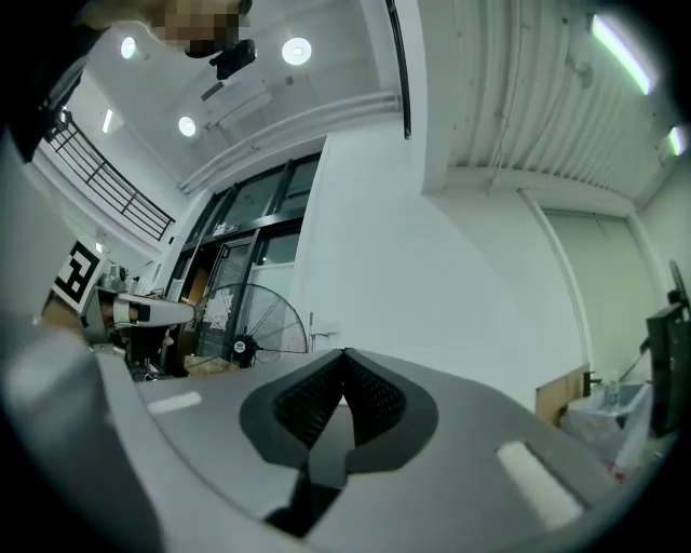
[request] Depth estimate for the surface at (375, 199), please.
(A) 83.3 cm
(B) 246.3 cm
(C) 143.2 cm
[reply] C
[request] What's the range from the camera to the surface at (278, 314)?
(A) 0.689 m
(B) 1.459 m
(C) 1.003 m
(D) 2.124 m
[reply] C
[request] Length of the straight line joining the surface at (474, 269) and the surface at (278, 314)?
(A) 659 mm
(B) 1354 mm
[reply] B
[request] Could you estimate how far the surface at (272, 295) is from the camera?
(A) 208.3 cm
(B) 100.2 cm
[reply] B
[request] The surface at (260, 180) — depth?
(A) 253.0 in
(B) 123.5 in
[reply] B
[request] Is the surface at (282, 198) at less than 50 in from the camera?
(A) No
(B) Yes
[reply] A
